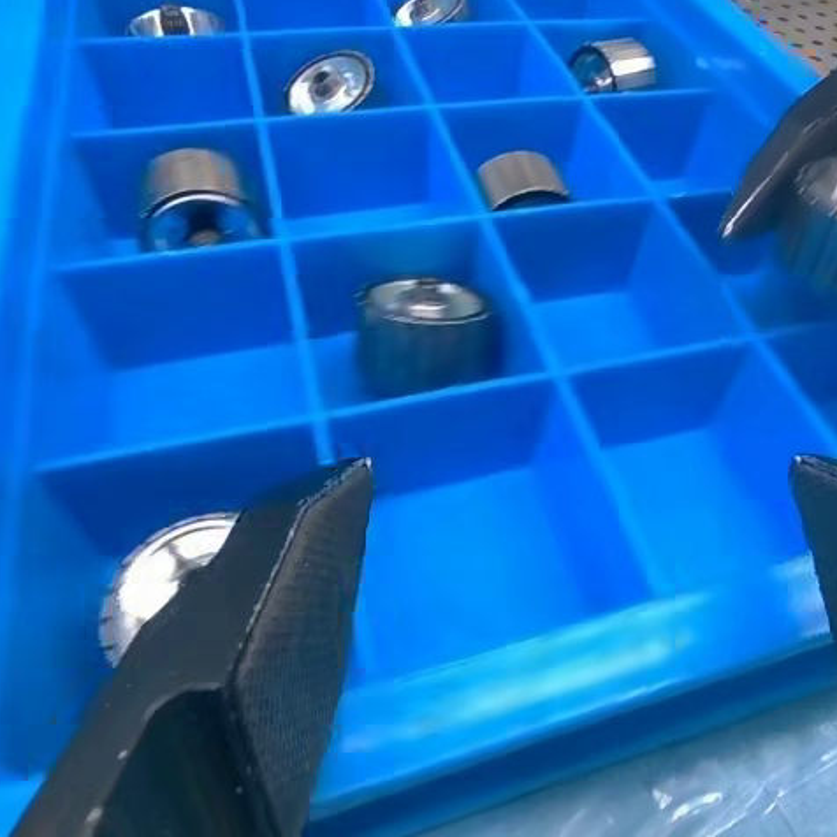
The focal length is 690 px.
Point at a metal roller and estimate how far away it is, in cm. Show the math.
Location: (516, 178)
Edges: (481, 183), (558, 174)
Apparent size = √((558 − 481)² + (183 − 174)²) = 78 px
Physical size ≈ 2.4 cm
Depth = focal length × physical size ÷ apparent size = 690 × 2.4 ÷ 78 = 21.2 cm
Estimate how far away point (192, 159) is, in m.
0.191
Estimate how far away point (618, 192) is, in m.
0.227
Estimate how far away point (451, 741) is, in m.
0.090
